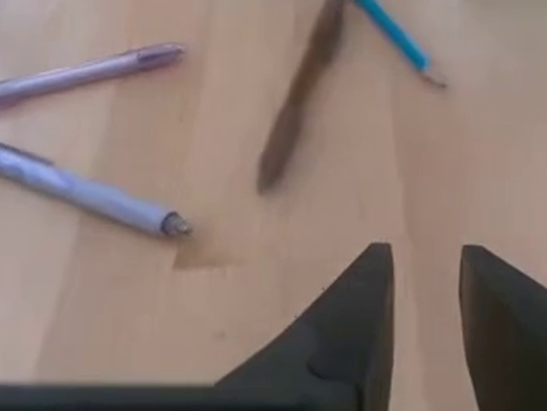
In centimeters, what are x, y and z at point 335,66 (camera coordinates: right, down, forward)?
(3.2, -7.0, 28.0)

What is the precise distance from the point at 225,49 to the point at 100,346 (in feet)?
0.534

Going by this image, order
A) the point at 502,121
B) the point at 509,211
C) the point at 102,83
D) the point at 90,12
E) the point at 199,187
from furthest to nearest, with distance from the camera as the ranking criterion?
the point at 90,12 > the point at 102,83 > the point at 199,187 > the point at 502,121 > the point at 509,211

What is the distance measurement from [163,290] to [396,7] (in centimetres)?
18.8

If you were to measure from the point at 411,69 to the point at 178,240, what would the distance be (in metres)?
0.134

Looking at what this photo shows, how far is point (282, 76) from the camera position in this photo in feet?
0.932

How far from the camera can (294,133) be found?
0.260 metres

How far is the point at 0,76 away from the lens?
0.339m

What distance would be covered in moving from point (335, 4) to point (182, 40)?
87mm

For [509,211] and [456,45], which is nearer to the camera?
[509,211]

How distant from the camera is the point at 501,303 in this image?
0.080m

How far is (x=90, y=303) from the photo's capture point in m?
0.237

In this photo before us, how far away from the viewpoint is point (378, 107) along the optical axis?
257 mm

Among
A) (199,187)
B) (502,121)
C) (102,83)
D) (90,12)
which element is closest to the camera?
(502,121)

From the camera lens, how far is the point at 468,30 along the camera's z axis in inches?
10.72

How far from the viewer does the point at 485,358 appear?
0.088 m

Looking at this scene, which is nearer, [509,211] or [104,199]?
[509,211]

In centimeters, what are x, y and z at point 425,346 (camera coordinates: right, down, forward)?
(5.3, 4.9, 19.0)

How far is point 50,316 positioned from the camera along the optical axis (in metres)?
0.239

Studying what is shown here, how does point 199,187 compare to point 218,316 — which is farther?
point 199,187

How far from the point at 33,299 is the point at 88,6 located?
196 mm

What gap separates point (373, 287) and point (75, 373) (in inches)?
6.65

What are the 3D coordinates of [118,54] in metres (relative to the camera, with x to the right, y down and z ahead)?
(-0.083, -0.083, 0.326)
